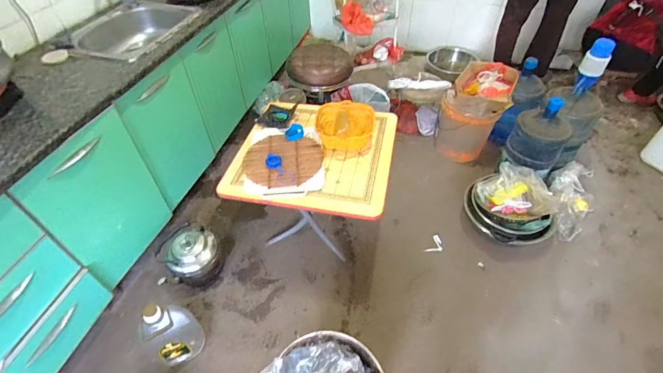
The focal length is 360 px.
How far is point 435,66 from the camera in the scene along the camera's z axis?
8.906 feet

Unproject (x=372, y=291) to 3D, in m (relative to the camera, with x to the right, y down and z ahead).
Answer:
(0.167, 0.426, 1.441)

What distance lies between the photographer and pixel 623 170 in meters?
1.95

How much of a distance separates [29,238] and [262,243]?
2.766 ft

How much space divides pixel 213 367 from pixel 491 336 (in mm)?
1045

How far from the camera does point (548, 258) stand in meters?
1.56

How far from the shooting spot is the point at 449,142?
1957 mm

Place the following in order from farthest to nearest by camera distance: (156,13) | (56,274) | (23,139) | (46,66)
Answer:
(156,13)
(46,66)
(56,274)
(23,139)

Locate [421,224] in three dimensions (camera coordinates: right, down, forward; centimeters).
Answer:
(42.6, 18.1, 167.7)

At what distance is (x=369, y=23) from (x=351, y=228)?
1207mm

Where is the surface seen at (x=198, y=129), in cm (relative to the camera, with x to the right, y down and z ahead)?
(-66.0, -28.1, 176.8)

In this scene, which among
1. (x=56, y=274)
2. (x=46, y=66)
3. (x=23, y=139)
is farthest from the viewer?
(x=46, y=66)

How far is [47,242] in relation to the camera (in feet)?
3.59

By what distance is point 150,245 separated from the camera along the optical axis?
5.216 feet

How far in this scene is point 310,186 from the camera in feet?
4.16

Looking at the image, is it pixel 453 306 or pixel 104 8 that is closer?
pixel 453 306

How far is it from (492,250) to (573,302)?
1.168 ft

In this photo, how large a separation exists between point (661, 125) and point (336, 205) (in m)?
2.25

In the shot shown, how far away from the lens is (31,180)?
1.05m

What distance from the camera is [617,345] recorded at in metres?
1.35

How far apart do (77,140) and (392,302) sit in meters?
1.26

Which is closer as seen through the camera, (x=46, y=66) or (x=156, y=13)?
(x=46, y=66)
